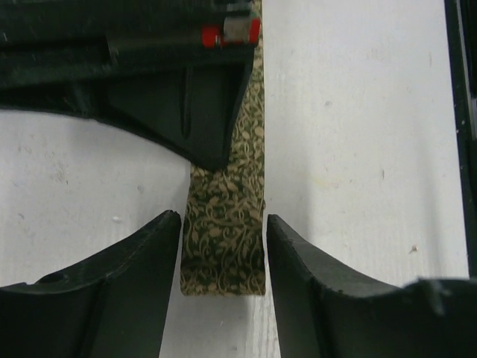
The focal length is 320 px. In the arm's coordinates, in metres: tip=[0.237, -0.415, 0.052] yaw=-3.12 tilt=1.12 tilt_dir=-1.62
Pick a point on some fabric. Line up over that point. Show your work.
Fabric: at (221, 249)
Where the gripper would land: (218, 222)
Error right in the image ≈ 0.001 m
Error up in the image ≈ -0.013 m
Image right, in the arm's axes = (cos(yaw), sin(yaw)) = (cos(-3.12), sin(-3.12)) = (-1.000, -0.022)
Image up, in the arm's axes = (-sin(yaw), cos(yaw)) = (0.022, -1.000)
Move = error right × image right + error up × image up = 0.001 × (-1.000, -0.022) + (-0.013) × (0.022, -1.000) = (-0.001, 0.013) m
New position = tip + move = (0.237, -0.415) + (-0.001, 0.013) = (0.236, -0.402) m
Length of the move = √((-0.001)² + 0.013²) = 0.013 m
Lined up before the move (within 0.02 m)? 0.013 < 0.02, so yes
